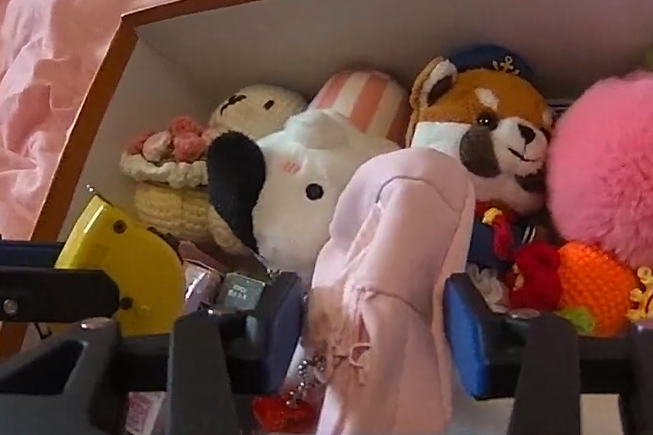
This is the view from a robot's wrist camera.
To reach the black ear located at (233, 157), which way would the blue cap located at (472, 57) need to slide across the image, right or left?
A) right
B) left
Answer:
B
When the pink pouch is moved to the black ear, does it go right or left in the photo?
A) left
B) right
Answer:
A
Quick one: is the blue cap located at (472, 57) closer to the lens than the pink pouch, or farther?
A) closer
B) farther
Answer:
B
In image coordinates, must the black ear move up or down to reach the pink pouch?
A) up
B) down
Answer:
B
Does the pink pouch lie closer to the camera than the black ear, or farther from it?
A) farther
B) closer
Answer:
B
